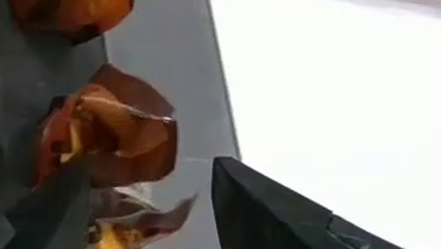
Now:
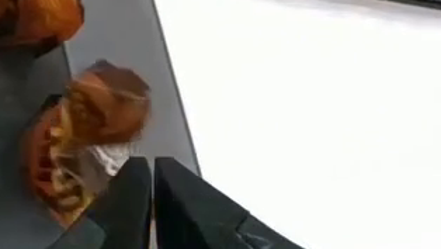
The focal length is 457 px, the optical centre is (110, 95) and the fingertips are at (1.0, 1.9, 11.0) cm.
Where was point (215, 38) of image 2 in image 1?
[267, 33]
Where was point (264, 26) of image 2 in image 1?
[317, 21]
